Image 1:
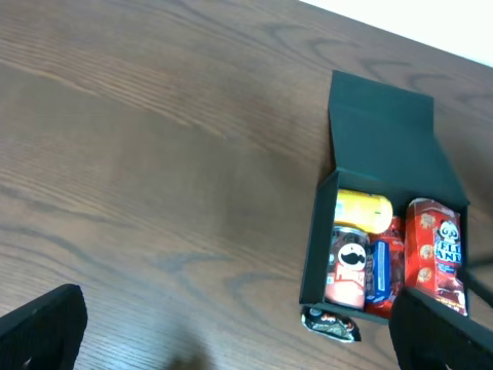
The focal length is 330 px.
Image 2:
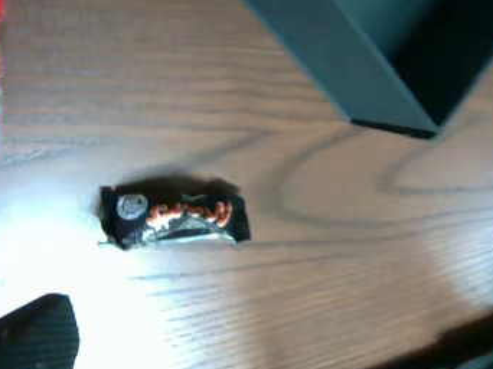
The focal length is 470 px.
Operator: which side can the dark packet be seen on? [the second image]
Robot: Left.
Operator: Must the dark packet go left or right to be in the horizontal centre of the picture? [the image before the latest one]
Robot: Left.
